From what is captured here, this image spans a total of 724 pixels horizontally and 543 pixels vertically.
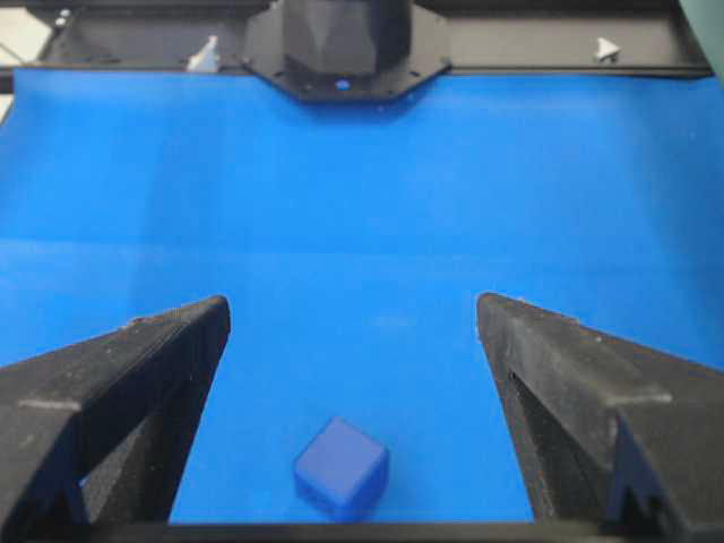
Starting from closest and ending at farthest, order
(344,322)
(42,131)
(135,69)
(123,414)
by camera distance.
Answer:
1. (123,414)
2. (344,322)
3. (42,131)
4. (135,69)

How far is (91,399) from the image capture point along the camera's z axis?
0.307 ft

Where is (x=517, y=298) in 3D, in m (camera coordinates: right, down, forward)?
(0.116, 0.012, 0.533)

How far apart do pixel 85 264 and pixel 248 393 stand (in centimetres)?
17.0

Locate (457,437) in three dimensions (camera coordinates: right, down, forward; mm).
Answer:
(62, 96, 456)

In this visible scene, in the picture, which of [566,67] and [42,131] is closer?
[42,131]

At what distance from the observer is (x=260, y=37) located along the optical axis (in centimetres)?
72.8

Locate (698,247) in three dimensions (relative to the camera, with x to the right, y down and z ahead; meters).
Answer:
(0.264, -0.027, 0.569)

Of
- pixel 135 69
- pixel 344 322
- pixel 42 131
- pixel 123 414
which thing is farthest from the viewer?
pixel 135 69

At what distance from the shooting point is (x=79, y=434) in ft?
0.300

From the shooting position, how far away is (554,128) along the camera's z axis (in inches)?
26.10

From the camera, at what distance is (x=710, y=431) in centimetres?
8.2

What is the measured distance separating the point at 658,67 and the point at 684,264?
0.259 meters

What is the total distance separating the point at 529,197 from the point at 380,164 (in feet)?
0.421

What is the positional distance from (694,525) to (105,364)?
0.253ft

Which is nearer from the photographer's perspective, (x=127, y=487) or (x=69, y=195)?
(x=127, y=487)

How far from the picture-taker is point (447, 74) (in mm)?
709

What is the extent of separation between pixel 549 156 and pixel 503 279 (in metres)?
0.153

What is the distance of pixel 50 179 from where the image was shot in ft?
1.973

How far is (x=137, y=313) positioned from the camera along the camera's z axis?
511 mm

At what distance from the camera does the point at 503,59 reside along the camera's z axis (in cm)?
73.7

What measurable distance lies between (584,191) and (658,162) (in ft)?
0.267

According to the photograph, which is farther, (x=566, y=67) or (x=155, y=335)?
(x=566, y=67)
